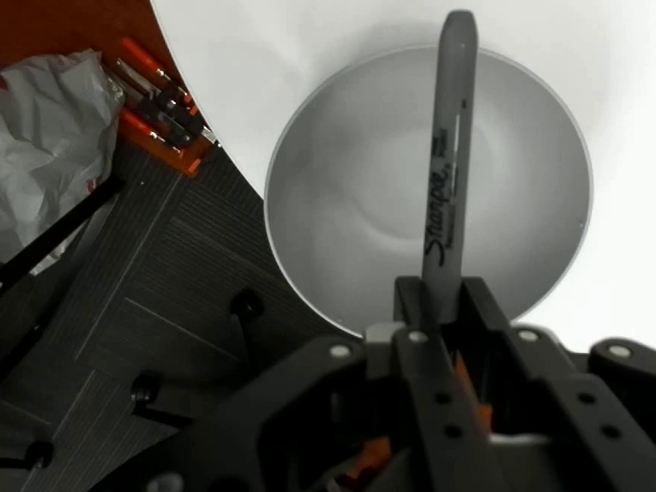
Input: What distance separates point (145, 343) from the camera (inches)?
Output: About 54.1 in
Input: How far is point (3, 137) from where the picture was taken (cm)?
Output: About 83.7 cm
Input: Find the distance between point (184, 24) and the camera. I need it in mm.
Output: About 317 mm
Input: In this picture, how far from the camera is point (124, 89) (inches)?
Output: About 42.5 in
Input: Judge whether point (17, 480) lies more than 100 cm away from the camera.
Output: Yes
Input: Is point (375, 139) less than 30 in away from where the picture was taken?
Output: Yes
